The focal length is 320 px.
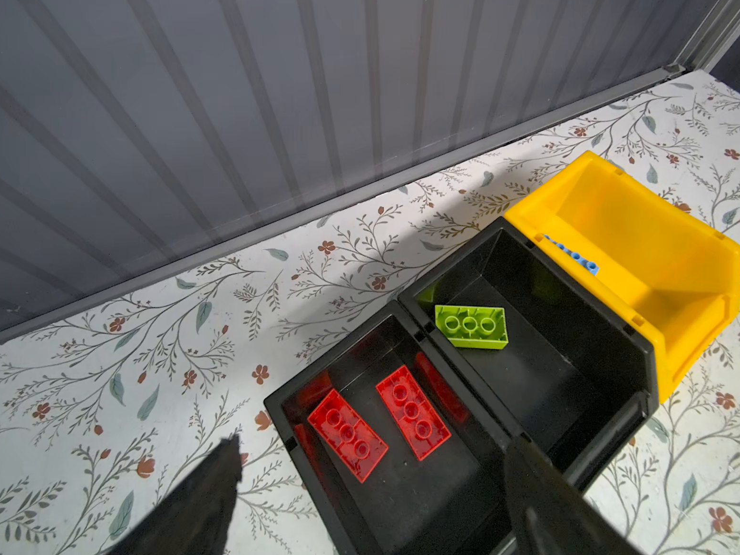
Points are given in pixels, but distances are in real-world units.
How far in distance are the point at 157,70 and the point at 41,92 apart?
0.079 m

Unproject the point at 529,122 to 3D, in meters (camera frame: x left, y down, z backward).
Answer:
(-0.234, -0.212, -0.466)

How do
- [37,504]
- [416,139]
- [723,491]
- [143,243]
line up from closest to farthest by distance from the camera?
[723,491] < [37,504] < [143,243] < [416,139]

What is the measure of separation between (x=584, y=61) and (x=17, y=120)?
23.82 inches

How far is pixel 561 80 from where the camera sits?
441 millimetres

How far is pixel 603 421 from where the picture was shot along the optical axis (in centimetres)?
24.5

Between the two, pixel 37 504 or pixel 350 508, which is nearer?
pixel 350 508

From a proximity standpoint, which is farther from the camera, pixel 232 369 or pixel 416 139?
pixel 416 139

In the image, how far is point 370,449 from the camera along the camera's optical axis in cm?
25.7

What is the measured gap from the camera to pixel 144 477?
0.278m

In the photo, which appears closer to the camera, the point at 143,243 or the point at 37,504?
the point at 37,504

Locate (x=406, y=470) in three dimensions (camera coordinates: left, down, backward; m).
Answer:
(-0.030, 0.149, -0.265)

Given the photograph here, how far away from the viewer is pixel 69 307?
0.375 meters

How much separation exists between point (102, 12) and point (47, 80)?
0.209 ft

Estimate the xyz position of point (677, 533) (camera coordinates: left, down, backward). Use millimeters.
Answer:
(-230, 179, -240)

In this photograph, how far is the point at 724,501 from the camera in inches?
9.74

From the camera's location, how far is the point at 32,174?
26.6cm

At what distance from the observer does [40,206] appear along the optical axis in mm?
288

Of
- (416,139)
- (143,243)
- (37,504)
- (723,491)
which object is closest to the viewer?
(723,491)

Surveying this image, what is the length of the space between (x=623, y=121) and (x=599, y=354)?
0.347 meters

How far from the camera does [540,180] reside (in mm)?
397

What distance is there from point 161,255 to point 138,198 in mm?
87

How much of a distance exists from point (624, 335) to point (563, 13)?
34.3 centimetres
